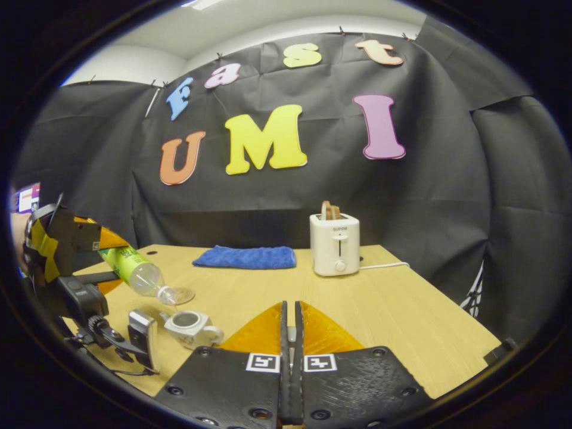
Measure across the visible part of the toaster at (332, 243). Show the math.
True size ≈ 12.9 cm
Edge pixels: (310, 243), (359, 243)
Size in pixels = 359 - 310 = 49 px
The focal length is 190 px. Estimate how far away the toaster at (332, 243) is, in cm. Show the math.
Distance = focal length * true size / size in pixels = 190 * 12.9 / 49 = 50.0 cm
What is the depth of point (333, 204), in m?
0.685
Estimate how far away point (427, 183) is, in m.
0.555
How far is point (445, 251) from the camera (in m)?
0.549
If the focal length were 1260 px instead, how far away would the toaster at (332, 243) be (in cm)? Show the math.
Distance = focal length * true size / size in pixels = 1260 * 12.9 / 49 = 331.7 cm
